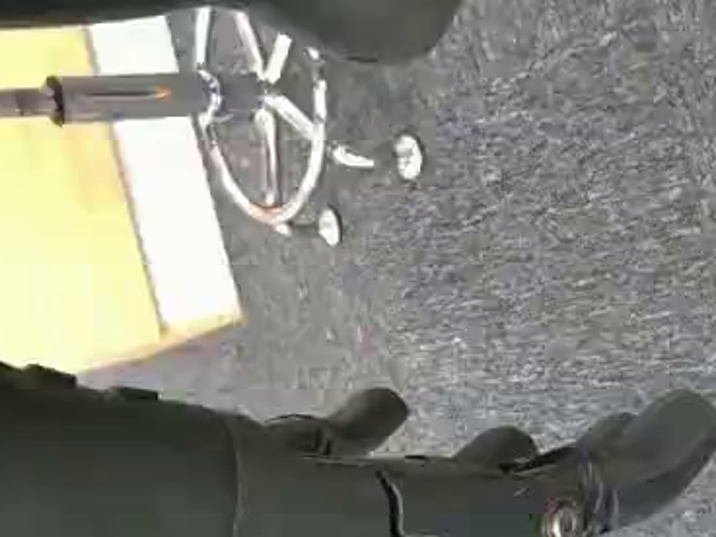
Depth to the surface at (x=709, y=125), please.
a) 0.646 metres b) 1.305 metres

a) 0.646 metres

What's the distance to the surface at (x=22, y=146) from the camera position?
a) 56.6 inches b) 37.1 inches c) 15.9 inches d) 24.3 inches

a) 56.6 inches

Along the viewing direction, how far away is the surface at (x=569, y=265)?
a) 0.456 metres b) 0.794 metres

b) 0.794 metres

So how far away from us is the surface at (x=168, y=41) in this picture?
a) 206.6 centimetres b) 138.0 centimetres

b) 138.0 centimetres

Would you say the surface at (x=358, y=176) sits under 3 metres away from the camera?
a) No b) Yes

b) Yes

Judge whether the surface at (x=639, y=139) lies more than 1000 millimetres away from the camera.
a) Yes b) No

b) No

